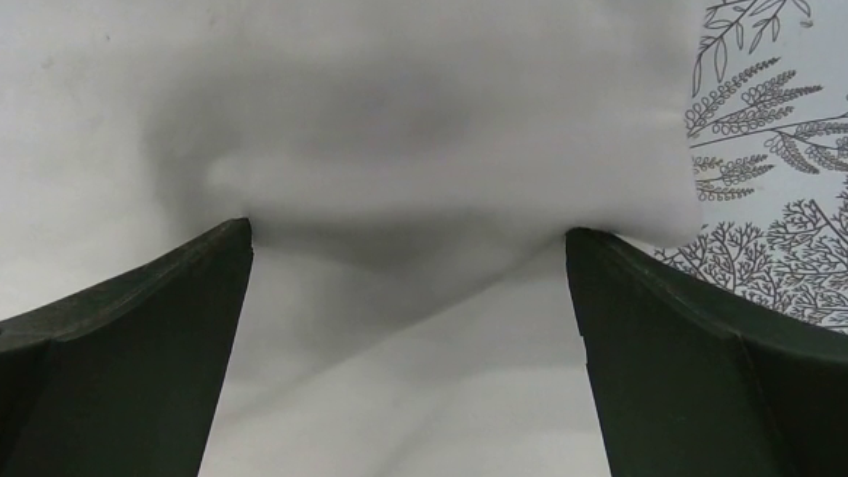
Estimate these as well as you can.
What is the depth value of the cloth near 384,31? Answer in inches. Digits only.
5.0

How far is the cloth near 384,31 laterally from where the fingertips are? Answer in inches. Digits only. Count right as positive.
-0.2

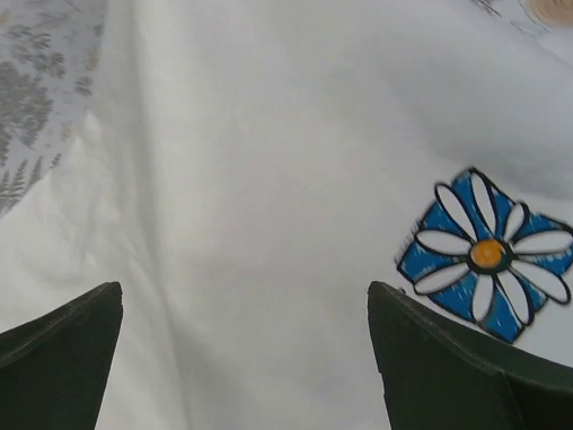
What is the depth value of the blue square flower logo? Answer in inches. Digits only.
9.2

How far is the blue square flower logo laterally from where the fingertips are? Answer in inches. Digits only. Count right as positive.
5.1

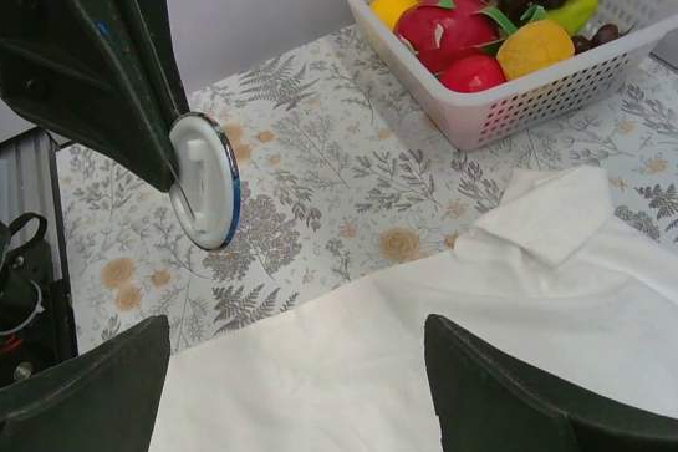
What is the depth value of the cloth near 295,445? Answer in inches. Digits only.
15.5

How far is the cloth laterally from where the fingertips are? Answer in inches. Digits only. Count right as positive.
-0.1

